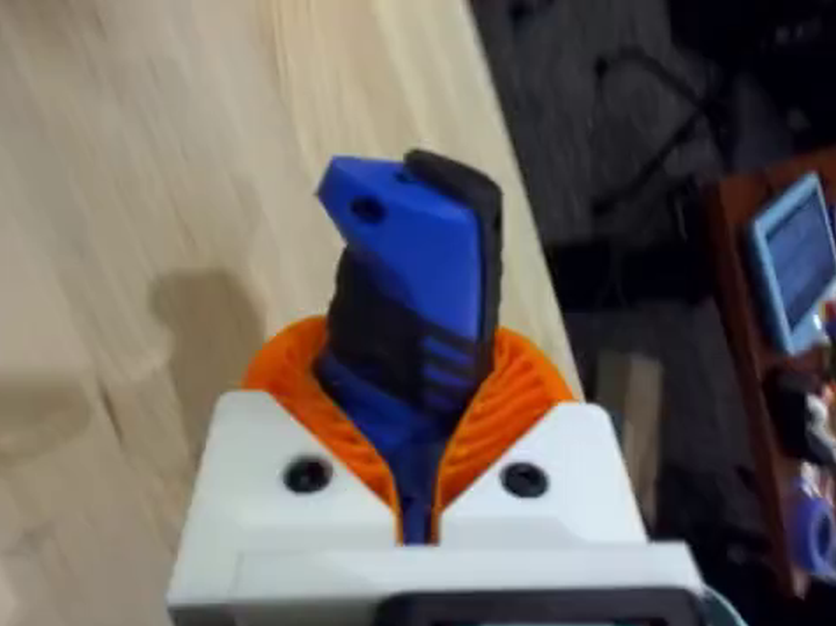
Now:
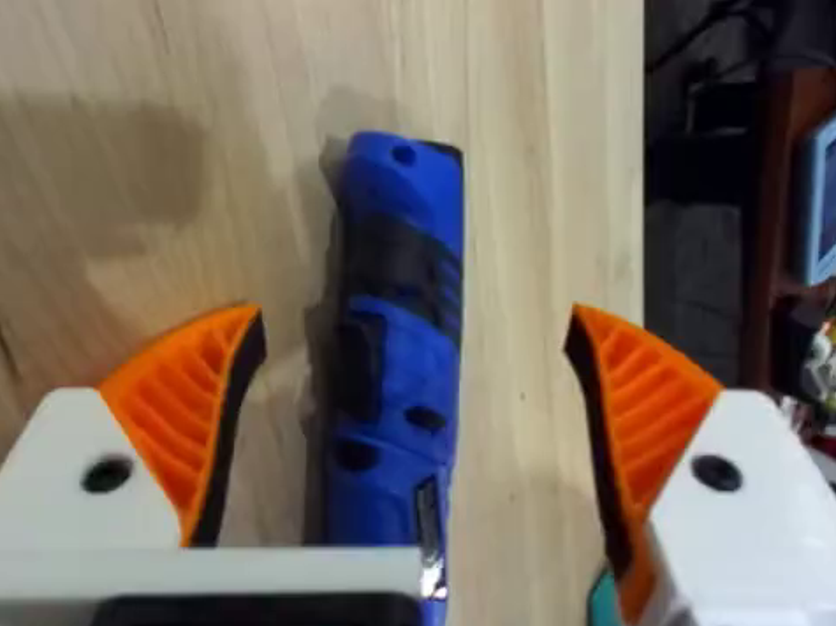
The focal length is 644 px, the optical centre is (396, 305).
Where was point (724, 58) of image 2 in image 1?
[701, 171]
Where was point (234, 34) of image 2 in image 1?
[237, 238]
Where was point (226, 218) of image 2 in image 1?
[241, 343]
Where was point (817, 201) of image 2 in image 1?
[771, 280]
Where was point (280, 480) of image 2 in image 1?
hidden
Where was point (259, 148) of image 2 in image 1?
[257, 299]
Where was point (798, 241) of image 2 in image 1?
[766, 317]
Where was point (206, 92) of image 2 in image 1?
[223, 272]
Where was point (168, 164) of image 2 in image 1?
[205, 315]
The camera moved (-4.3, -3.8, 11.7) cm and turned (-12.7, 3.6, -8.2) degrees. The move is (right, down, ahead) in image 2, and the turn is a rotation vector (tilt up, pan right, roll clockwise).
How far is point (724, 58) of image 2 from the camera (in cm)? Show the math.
Same point in image 1: (701, 171)
Lens distortion: small
Corrected for the turn = (701, 171) rotated by (12.7, -3.6, 8.2) degrees = (698, 65)
Disparity in x = 698 − 724 = -26 px
Pixels from centre = 698 − 396 = 302 px
Depth = (focal length × move right − pixels from centre × move ahead) ÷ disparity = (644 × (-4.3) − 302 × 11.7) ÷ (-26) = (-2769.2 − 3533.4) ÷ (-26) = -6302.6 ÷ (-26) = 242.4 cm
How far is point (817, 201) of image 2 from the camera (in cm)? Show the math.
Same point in image 1: (771, 280)
Lens distortion: small
Corrected for the turn = (771, 280) rotated by (12.7, -3.6, 8.2) degrees = (737, 189)
Disparity in x = 737 − 817 = -80 px
Pixels from centre = 737 − 396 = 341 px
Depth = (focal length × move right − pixels from centre × move ahead) ÷ disparity = (644 × (-4.3) − 341 × 11.7) ÷ (-80) = (-2769.2 − 3989.7) ÷ (-80) = -6758.9 ÷ (-80) = 84.5 cm
